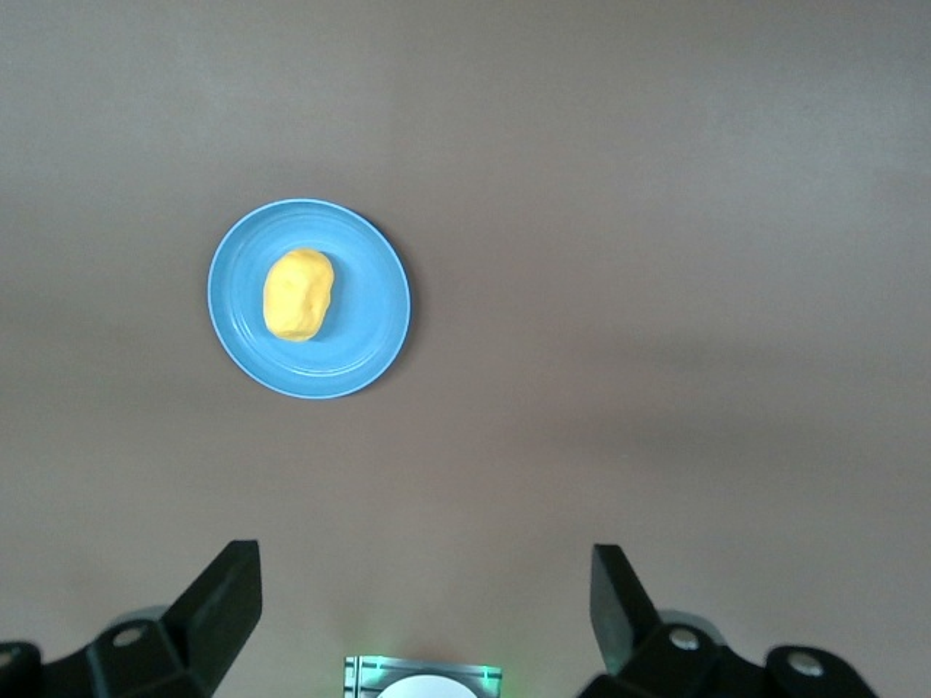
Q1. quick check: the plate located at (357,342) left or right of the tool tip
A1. The plate located at (357,342)? left.

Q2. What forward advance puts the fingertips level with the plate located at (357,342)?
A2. 42.1 centimetres ahead.

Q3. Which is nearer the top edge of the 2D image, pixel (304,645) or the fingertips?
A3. The fingertips are closer to the top edge than pixel (304,645).

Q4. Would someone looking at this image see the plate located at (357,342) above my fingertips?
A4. Yes.

